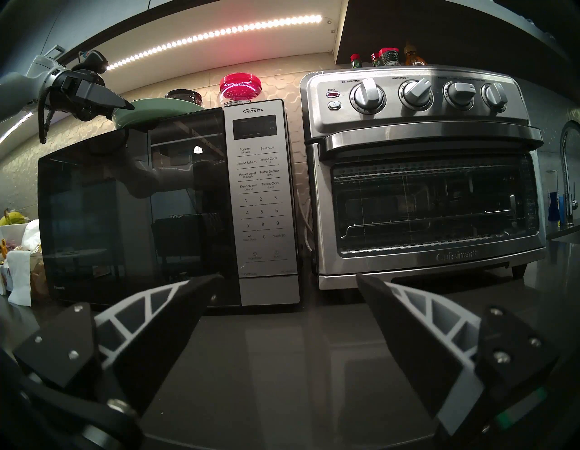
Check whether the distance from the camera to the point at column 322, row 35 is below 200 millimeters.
nope
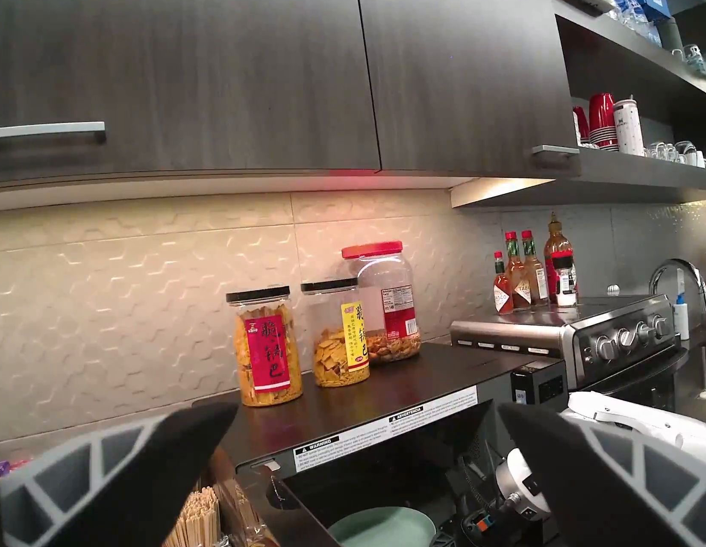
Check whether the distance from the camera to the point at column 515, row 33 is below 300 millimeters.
nope
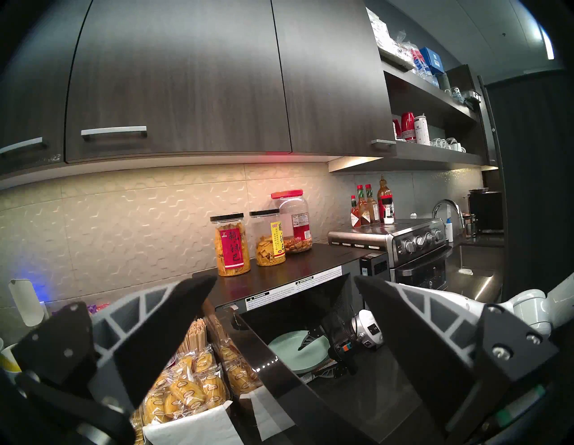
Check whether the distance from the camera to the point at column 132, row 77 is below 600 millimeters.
yep
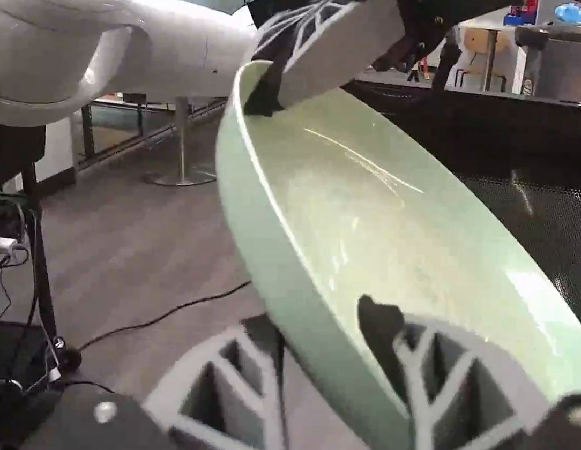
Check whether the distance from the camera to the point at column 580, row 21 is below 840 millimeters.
nope
